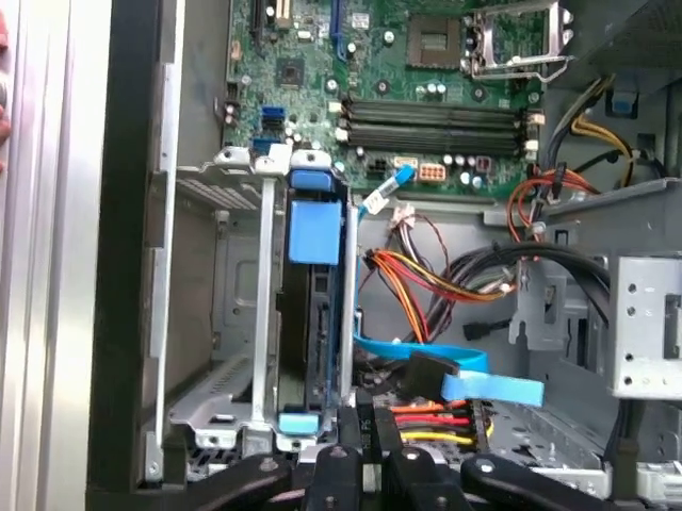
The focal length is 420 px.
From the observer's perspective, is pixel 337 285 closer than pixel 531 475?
No

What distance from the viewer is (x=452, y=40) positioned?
1.070 feet

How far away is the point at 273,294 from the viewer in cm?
19.0

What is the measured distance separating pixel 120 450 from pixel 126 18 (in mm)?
174

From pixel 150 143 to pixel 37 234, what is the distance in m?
0.242

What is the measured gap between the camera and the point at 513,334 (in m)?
0.286

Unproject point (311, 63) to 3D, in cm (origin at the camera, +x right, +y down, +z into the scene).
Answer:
(-2.3, -15.4, 32.6)

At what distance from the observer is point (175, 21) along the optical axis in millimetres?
175

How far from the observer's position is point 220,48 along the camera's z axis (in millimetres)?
310

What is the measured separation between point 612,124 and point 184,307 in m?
0.356

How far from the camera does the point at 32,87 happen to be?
1.112 feet

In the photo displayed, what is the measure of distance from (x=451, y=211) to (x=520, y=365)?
13.8 cm

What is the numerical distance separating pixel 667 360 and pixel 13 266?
17.29 inches

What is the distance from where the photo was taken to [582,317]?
330mm

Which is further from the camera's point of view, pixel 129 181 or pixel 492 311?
pixel 492 311

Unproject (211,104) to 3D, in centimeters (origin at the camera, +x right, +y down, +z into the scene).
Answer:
(-9.2, -11.1, 29.8)

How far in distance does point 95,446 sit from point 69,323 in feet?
0.699

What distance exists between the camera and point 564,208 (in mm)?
278

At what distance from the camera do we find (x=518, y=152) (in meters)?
0.321

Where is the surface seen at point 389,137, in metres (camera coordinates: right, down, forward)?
(0.037, -0.094, 0.321)

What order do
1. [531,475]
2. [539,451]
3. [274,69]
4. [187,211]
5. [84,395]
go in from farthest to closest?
[274,69] > [187,211] > [539,451] > [84,395] > [531,475]

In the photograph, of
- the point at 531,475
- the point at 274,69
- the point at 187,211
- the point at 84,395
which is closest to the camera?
the point at 531,475

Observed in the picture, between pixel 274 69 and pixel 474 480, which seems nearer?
pixel 474 480
